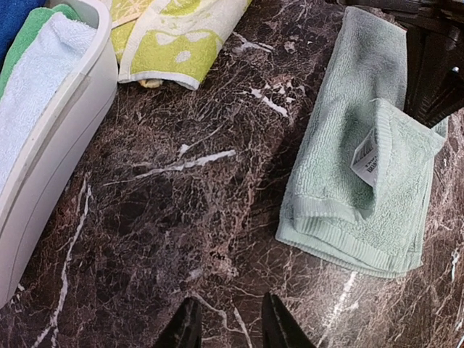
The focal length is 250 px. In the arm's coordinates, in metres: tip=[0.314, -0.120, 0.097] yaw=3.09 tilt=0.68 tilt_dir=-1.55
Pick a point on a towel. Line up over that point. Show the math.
Towel: at (358, 226)
Spot straight below the gripper: (237, 277)
Offset right in the picture ≈ 0.090 m
Offset up in the picture ≈ 0.033 m
Picture right, in the arm's axes = (cos(yaw), sin(yaw)) = (cos(3.09), sin(3.09)) = (-0.999, 0.052)
Picture up, in the arm's axes = (-sin(yaw), cos(yaw)) = (-0.052, -0.999)
Move = offset right * picture right + offset up * picture up = 0.090 * (-0.999, 0.052) + 0.033 * (-0.052, -0.999) = (-0.092, -0.028) m
Target = tip + move = (0.314, -0.120) + (-0.092, -0.028) = (0.222, -0.148) m
Distance to move = sqrt((-0.092)^2 + (-0.028)^2) = 0.096 m
Lined up to begin with (within 0.02 m)? 0.096 >= 0.02, so no
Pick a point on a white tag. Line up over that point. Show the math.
White tag: at (363, 163)
Spot straight below the gripper: (237, 277)
Offset right in the picture ≈ 0.087 m
Offset up in the picture ≈ 0.074 m
Picture right, in the arm's axes = (cos(yaw), sin(yaw)) = (cos(3.09), sin(3.09)) = (-0.999, 0.052)
Picture up, in the arm's axes = (-sin(yaw), cos(yaw)) = (-0.052, -0.999)
Move = offset right * picture right + offset up * picture up = 0.087 * (-0.999, 0.052) + 0.074 * (-0.052, -0.999) = (-0.091, -0.069) m
Target = tip + move = (0.314, -0.120) + (-0.091, -0.069) = (0.223, -0.189) m
Distance to move = sqrt((-0.091)^2 + (-0.069)^2) = 0.114 m
Lined up to begin with (within 0.02 m)? 0.114 >= 0.02, so no
